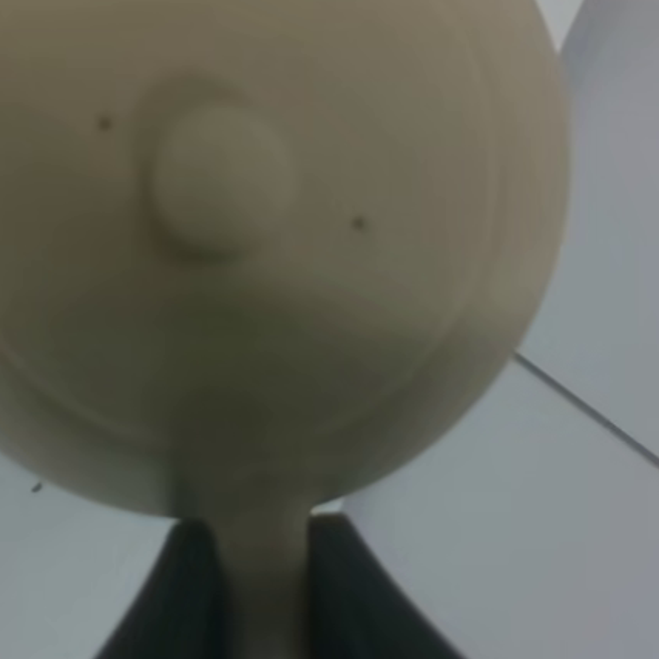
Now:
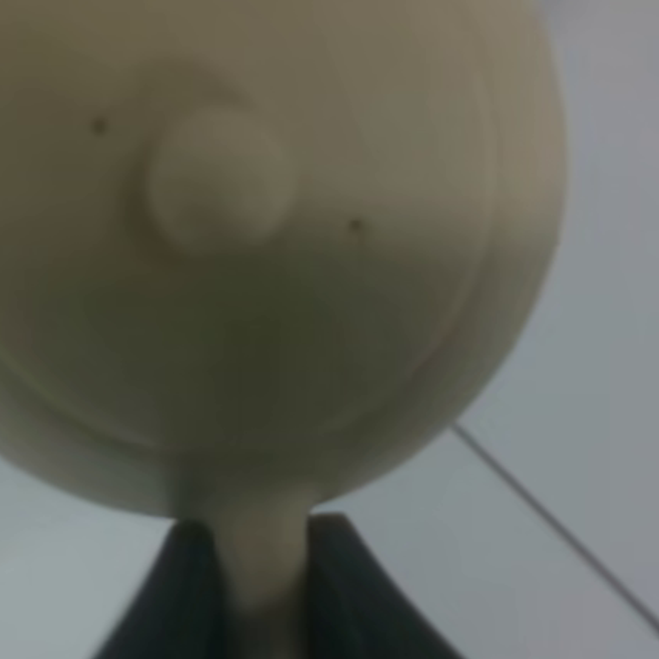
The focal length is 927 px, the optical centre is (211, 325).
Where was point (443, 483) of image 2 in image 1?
[579, 484]
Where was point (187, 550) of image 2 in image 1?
on the gripper
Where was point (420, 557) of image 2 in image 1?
[564, 566]
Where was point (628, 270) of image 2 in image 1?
out of view
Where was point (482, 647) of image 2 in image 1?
[642, 656]
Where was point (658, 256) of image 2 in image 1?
out of view
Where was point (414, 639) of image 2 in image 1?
on the gripper
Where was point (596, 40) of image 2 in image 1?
out of view
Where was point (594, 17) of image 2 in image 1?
out of view
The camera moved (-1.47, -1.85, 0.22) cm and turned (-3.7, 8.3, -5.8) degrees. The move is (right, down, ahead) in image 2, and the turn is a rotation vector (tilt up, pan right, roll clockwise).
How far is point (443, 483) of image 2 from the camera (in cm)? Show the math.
In image 1: (579, 484)
Lens distortion: small
Corrected for the turn = (579, 484) rotated by (3.7, -8.3, 5.8) degrees = (415, 445)
Parallax in y = 445 - 483 = -38 px
Pixels from centre = 445 - 325 = 120 px
Depth = (focal length · move down - pixels from centre · move ahead) / parallax = (927 · (-1.85) - 120 · 0.22) / (-38) = (-1714.95 - 26.4) / (-38) = -1741.35 / (-38) = 45.8 cm
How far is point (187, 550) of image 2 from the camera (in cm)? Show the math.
In image 1: it moves with the camera, so can't triangulate
Depth ≈ 10.5 cm
